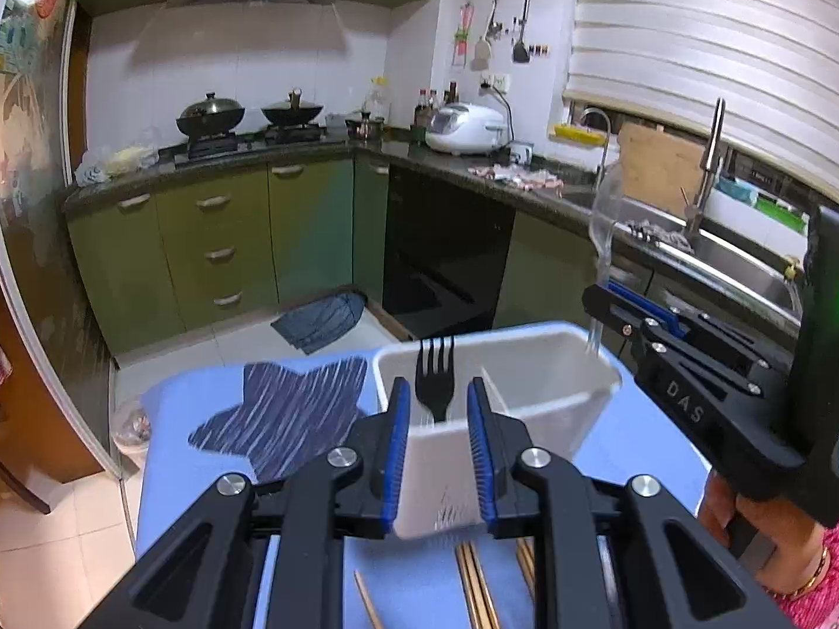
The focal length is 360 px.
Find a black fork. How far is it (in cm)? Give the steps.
Pixel: (435, 378)
Edge pixels: (415, 379), (454, 379)
Apparent size = 454 - 415 = 39 px
Physical size ~ 2.5 cm
Depth = focal length * physical size / apparent size = 360 * 2.5 / 39 = 23.1 cm
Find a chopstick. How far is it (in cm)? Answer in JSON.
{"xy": [360, 585], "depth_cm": 20.3}
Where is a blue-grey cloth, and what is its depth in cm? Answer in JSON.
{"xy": [311, 325], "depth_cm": 162.9}
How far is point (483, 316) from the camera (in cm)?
115.4
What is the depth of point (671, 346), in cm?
13.0
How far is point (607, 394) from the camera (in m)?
0.191
